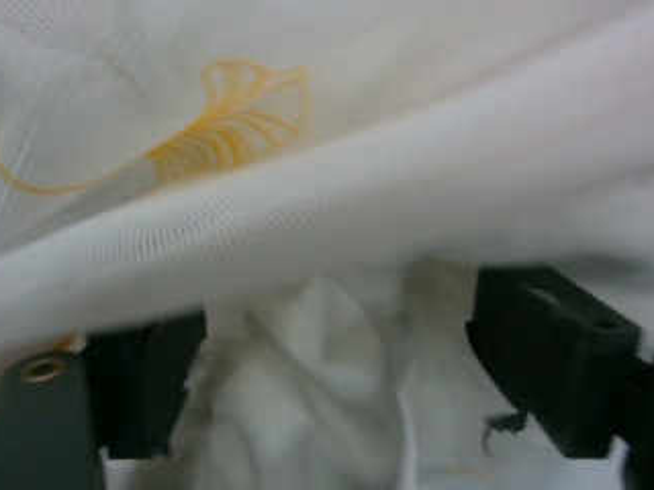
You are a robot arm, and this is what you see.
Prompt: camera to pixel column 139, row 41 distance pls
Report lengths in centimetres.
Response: Estimated at 8.6 centimetres.

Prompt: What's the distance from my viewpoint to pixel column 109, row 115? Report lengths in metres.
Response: That's 0.087 metres.

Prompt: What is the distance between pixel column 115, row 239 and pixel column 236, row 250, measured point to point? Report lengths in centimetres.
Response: I get 2.0 centimetres.

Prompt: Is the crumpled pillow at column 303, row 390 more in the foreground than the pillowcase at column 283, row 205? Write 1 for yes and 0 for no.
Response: 0

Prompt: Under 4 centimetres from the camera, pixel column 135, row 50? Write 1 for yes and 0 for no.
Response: 0

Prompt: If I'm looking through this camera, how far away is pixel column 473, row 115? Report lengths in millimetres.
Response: That's 76 millimetres.

